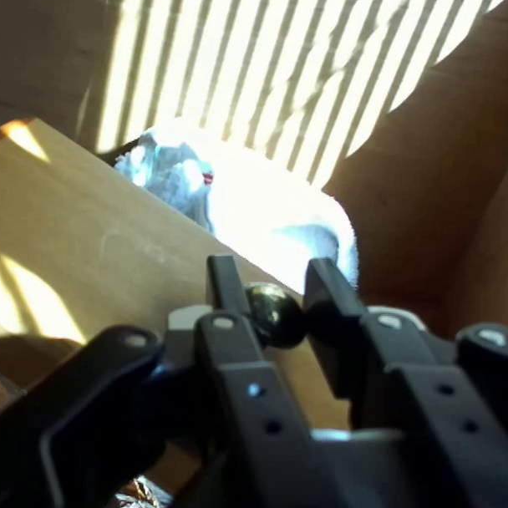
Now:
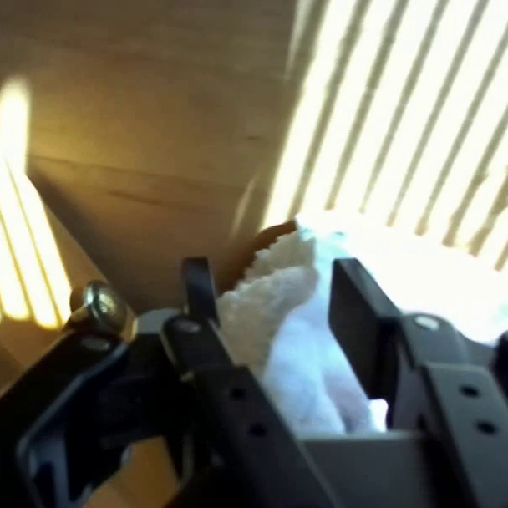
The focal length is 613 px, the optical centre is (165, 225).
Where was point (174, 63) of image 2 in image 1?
out of view
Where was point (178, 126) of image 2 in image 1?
[23, 41]
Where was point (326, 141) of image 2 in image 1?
[143, 56]
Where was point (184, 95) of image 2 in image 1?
[25, 14]
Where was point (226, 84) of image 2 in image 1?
[58, 6]
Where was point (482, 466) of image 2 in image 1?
on the gripper
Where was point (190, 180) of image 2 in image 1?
[37, 87]
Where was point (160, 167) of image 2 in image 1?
[11, 76]
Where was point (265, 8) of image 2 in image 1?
out of view
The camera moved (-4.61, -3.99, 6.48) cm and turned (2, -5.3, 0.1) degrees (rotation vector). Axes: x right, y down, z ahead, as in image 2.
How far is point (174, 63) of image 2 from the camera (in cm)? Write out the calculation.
Match in image 1: out of view, so can't triangulate
Depth by eye: about 22.9 cm
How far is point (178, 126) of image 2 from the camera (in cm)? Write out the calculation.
Match in image 1: (23, 41)
Lens distortion: small
Without the rotation = (23, 41) rotated by (-2, 5.3, -0.1) degrees = (82, 67)
Parallax in x = 82 - 178 = -96 px
Pixels from centre = 82 - 165 = -83 px
Depth = (focal length * move right - pixels from centre * move ahead) / parallax = (613 * (-4.61) - (-83) * 6.48) / (-96) = (-2825.93 - (-537.84)) / (-96) = -2288.09 / (-96) = 23.8 cm
